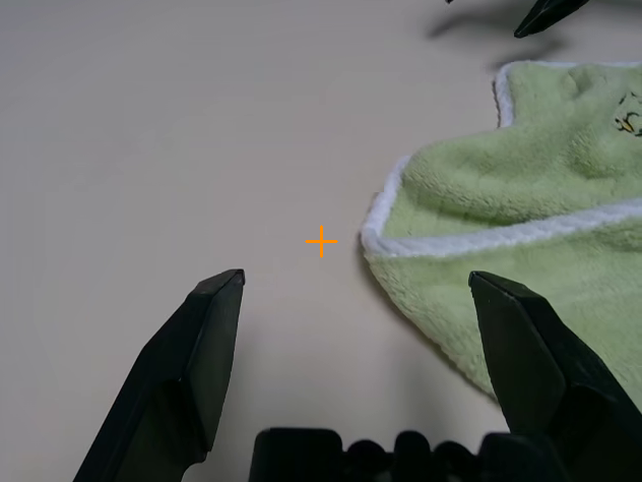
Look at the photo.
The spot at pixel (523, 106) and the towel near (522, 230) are 0.12m apart.
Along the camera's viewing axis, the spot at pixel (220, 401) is 0.09m out.
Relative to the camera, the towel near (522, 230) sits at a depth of 0.21m.
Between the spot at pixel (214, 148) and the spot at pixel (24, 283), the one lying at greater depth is the spot at pixel (214, 148).
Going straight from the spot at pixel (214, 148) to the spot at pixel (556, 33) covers 0.31m.
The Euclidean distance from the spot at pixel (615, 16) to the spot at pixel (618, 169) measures 0.22m.
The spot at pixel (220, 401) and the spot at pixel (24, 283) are 0.19m apart.
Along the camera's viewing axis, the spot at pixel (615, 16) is 0.36m out.
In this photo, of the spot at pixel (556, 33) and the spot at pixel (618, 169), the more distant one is the spot at pixel (556, 33).
